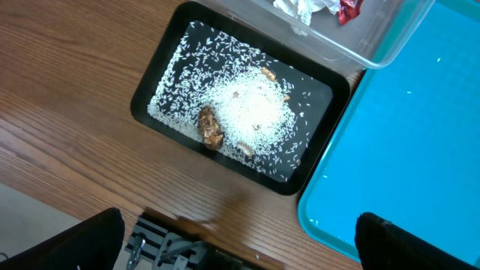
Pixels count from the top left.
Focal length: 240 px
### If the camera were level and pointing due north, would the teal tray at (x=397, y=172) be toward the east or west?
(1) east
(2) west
(1) east

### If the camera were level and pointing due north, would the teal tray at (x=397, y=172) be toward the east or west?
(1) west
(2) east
(2) east

